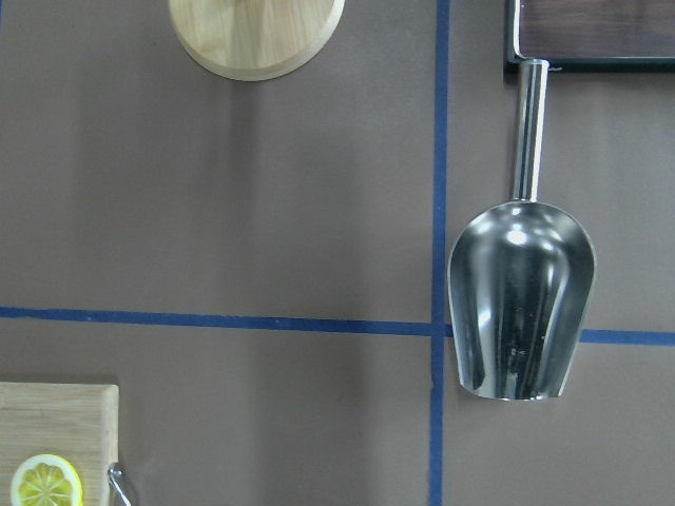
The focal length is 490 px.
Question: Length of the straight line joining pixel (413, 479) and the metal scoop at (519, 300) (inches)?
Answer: 6.3 in

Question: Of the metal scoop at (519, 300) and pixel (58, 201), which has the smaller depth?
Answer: the metal scoop at (519, 300)

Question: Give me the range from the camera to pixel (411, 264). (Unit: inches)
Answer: 15.2 in

